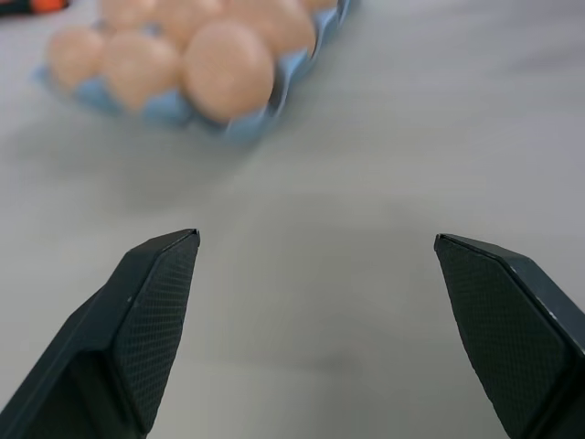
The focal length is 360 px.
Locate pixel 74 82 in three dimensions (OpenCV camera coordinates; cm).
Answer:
(-10.9, -7.0, 17.9)

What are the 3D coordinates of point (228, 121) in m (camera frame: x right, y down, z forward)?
(-0.031, -0.050, 0.179)

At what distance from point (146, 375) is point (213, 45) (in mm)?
160

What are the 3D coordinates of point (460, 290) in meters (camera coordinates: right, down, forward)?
(0.041, 0.017, 0.086)

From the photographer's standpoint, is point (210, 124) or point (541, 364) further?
point (210, 124)

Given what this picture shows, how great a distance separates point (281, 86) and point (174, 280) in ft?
0.43

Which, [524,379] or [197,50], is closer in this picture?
[524,379]

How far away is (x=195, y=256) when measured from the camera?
0.10 meters

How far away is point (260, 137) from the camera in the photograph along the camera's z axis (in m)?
0.20

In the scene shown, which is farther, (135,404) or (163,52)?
(163,52)

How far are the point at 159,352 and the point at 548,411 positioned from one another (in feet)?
0.24

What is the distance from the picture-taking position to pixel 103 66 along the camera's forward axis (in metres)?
0.17

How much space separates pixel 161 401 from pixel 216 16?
0.19m

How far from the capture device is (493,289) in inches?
2.89

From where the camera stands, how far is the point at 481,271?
7.8 cm

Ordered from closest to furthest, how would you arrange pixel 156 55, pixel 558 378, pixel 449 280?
1. pixel 558 378
2. pixel 449 280
3. pixel 156 55

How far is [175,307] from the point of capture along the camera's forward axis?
0.08 m

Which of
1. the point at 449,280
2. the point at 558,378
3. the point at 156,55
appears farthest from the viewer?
the point at 156,55

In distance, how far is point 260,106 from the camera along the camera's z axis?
17.7cm

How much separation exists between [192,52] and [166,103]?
0.094 ft

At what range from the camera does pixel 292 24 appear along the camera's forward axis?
19.0cm

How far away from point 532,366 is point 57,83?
0.23 meters

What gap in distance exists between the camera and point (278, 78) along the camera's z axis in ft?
0.59
